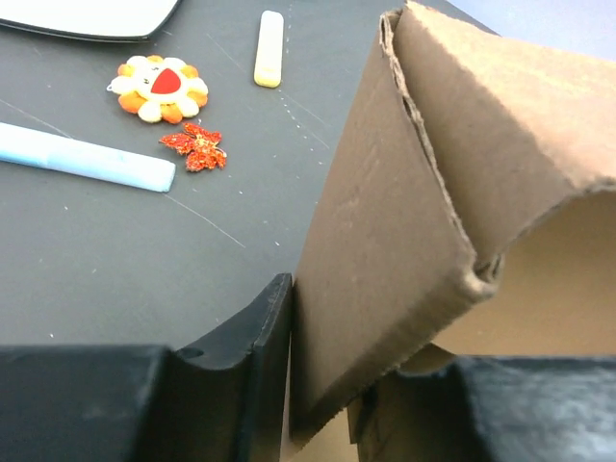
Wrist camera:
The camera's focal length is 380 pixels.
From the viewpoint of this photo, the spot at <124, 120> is 27.8cm away.
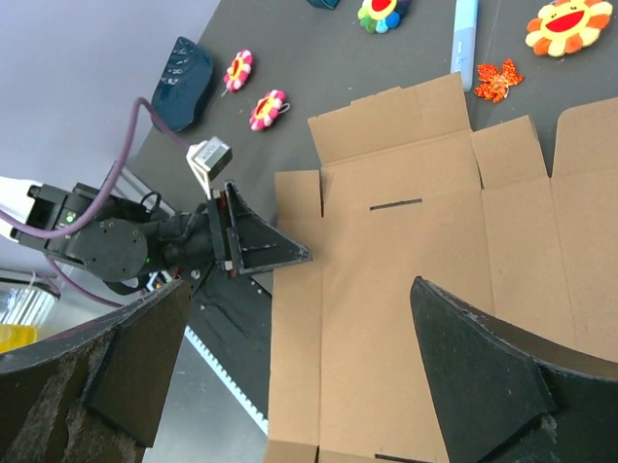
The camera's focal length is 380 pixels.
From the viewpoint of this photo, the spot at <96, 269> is 35.4cm away.
